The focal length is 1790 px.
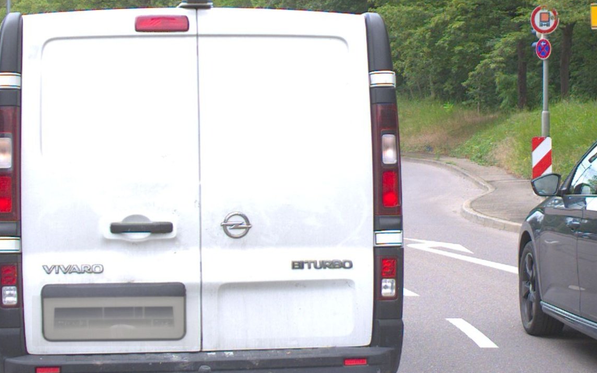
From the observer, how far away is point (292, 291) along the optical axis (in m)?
7.48

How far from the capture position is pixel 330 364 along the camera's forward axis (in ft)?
24.8

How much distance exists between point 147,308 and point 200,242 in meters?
0.35

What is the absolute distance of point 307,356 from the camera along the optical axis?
7.48 metres

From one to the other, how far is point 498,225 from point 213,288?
16.4 m

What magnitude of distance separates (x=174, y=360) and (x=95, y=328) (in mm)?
352

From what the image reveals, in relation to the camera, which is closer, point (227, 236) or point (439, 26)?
point (227, 236)

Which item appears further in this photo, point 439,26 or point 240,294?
point 439,26

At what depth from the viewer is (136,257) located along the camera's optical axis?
24.3 ft

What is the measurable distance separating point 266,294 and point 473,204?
69.9ft

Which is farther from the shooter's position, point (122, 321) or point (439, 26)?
point (439, 26)

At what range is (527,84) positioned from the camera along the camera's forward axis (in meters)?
65.3

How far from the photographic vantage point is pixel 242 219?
744cm

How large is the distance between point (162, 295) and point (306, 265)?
611 millimetres

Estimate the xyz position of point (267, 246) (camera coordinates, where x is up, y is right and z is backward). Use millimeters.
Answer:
(-245, -129, -7450)

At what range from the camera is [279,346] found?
7.48m

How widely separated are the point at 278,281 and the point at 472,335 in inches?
187

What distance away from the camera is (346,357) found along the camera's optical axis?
7.50 m

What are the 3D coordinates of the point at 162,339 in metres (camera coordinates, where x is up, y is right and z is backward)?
(-0.63, -0.57, -7.47)

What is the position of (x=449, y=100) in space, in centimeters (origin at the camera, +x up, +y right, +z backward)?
(314, 556, -6618)

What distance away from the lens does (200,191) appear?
24.5ft
